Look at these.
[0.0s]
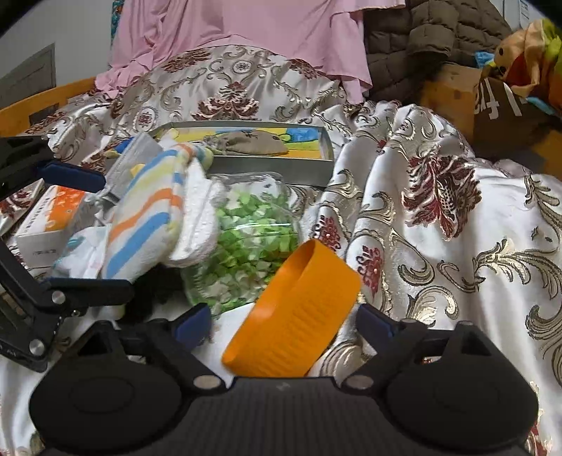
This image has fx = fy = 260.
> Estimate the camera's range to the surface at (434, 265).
about 22.4 cm
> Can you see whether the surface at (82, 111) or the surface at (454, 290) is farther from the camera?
the surface at (82, 111)
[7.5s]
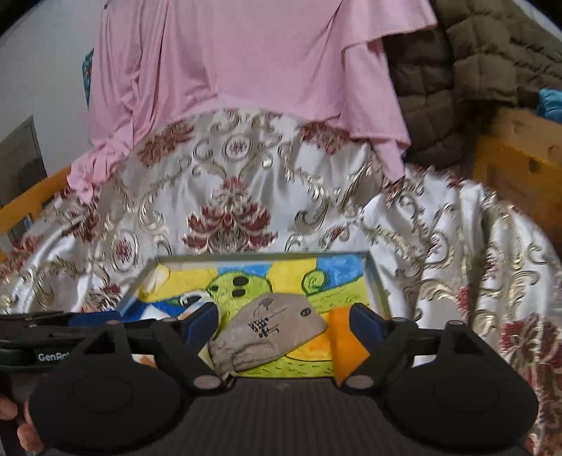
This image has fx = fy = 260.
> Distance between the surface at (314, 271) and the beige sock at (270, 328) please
about 13.5 cm
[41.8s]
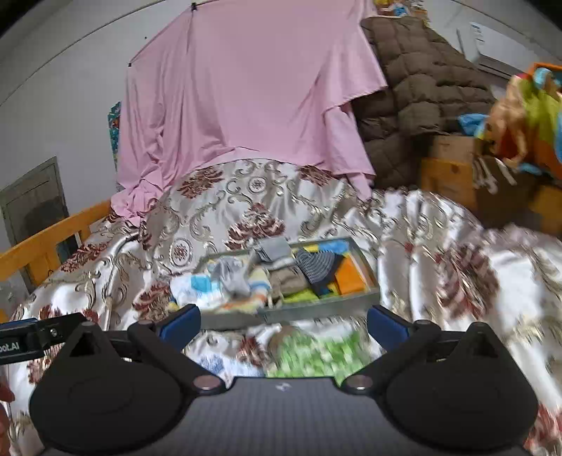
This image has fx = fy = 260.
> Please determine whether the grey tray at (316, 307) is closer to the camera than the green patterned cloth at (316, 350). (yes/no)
no
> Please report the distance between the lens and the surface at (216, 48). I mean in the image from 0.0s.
about 62.0 cm
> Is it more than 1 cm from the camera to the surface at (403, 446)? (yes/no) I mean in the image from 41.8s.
yes
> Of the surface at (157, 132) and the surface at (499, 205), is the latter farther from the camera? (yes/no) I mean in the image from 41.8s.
no
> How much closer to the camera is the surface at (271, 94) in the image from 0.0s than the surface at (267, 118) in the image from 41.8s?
46.9 cm
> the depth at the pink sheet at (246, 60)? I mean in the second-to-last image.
about 68.0 cm
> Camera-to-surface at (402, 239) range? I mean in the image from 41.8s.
about 48.6 cm
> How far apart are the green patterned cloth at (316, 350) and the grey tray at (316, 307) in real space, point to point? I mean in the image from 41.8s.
about 9.9 cm
